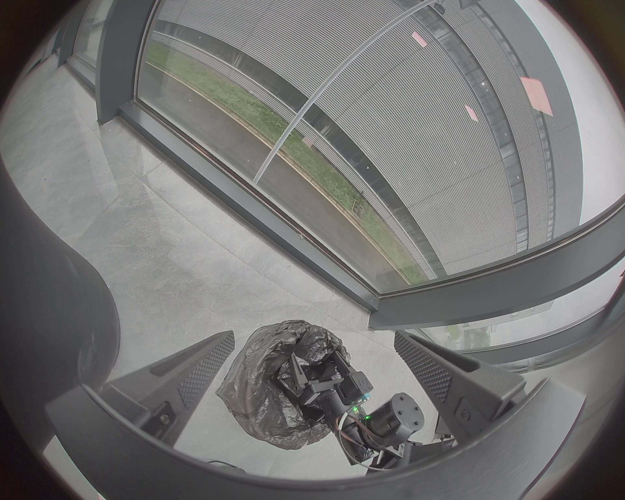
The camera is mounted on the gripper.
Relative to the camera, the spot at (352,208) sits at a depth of 483 mm.
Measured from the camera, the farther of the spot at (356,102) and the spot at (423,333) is the spot at (423,333).
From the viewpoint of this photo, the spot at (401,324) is 617 mm away.
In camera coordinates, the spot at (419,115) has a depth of 249 mm.
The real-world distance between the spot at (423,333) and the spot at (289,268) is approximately 1068 mm.
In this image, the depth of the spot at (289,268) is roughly 574 mm.
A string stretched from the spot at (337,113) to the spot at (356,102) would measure 47 mm.
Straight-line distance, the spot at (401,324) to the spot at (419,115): 706 mm.
